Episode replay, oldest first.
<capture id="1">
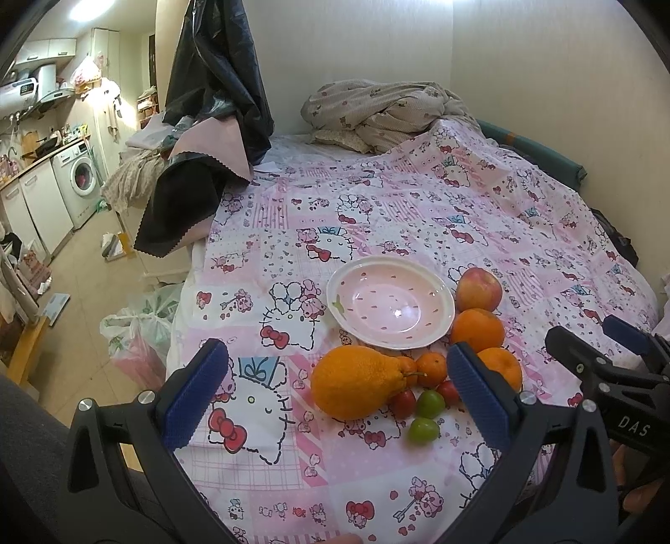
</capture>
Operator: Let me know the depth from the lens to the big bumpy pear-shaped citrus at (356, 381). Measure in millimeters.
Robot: 224 millimeters
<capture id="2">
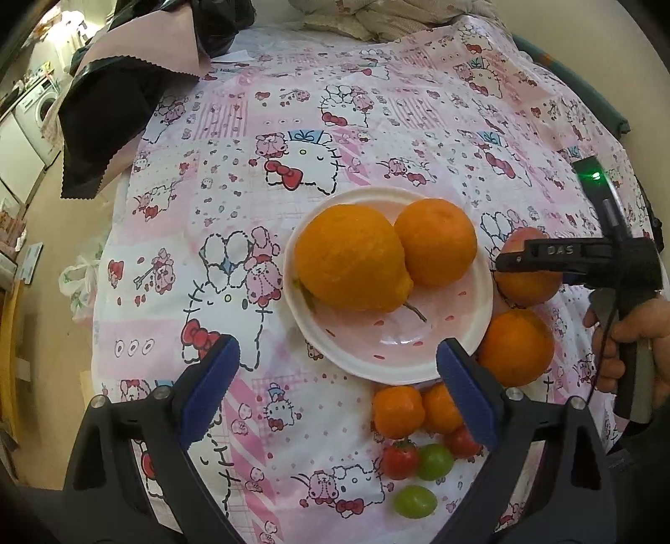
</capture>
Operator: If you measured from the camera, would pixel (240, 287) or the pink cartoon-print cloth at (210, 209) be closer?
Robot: Pixel (240, 287)
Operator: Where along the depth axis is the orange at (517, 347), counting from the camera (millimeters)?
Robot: 167 millimeters
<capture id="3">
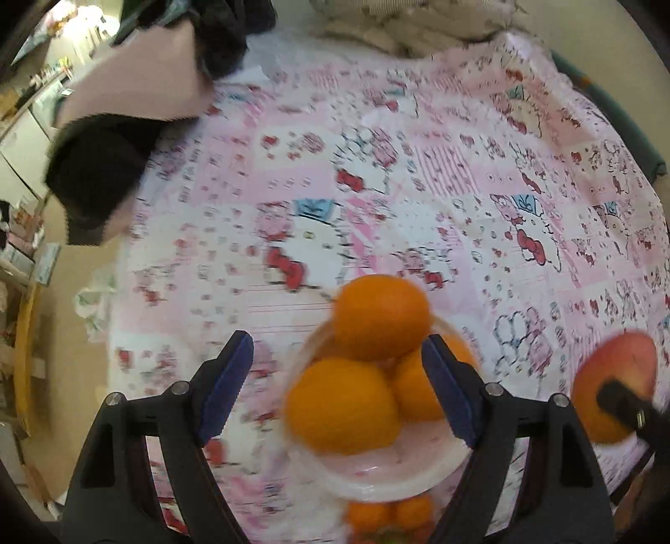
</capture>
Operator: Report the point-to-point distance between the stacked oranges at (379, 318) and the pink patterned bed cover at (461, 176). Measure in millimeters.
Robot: 287 millimeters
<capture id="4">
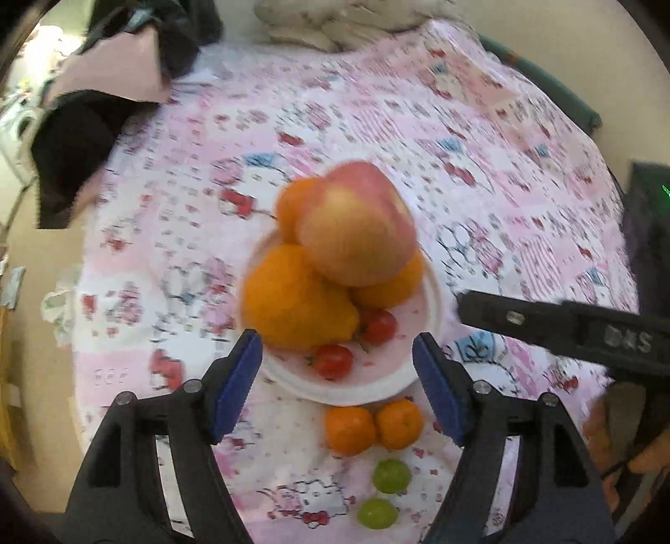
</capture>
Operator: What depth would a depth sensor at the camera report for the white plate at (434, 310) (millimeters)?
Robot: 239 millimeters
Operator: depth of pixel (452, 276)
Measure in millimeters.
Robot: 287 millimeters
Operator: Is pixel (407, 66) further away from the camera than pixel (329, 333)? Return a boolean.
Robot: True
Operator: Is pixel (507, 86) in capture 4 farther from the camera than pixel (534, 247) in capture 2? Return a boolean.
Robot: True
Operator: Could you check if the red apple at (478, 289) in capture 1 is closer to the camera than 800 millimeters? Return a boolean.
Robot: True
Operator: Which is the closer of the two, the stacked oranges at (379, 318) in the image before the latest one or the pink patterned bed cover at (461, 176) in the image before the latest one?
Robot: The stacked oranges
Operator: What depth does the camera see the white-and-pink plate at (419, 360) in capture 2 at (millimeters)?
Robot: 197 millimeters
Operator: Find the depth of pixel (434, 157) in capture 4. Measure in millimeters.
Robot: 375 millimeters
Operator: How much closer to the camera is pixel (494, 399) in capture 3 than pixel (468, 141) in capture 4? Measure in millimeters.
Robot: 365 millimeters
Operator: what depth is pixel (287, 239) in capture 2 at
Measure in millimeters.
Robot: 250 millimeters
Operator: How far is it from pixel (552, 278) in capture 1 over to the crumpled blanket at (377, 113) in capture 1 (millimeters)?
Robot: 967 millimeters
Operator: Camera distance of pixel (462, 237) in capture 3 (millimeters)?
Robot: 304 millimeters
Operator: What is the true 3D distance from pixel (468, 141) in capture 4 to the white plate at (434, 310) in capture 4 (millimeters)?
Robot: 391 millimeters
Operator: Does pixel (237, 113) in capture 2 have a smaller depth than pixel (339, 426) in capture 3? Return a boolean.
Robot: False
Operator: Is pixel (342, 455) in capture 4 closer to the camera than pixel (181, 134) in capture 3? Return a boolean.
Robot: True
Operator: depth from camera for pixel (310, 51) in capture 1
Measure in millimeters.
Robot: 1169 millimeters
